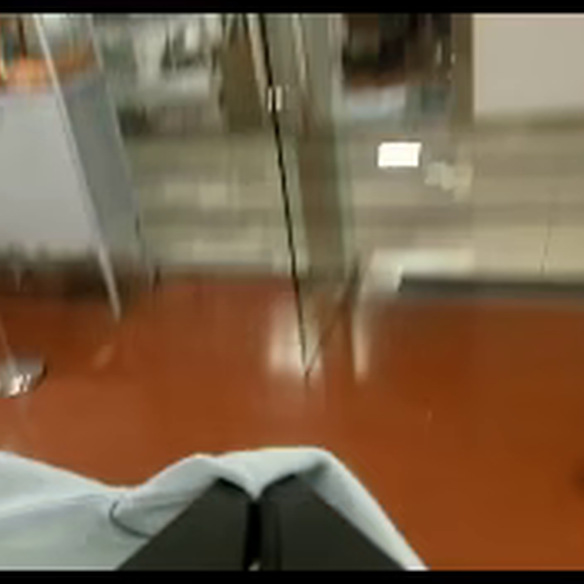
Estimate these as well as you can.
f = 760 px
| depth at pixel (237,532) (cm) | 14.8 |
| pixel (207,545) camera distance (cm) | 13.8 |
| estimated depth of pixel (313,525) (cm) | 14.8 |
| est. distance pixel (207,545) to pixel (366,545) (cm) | 2.9 |
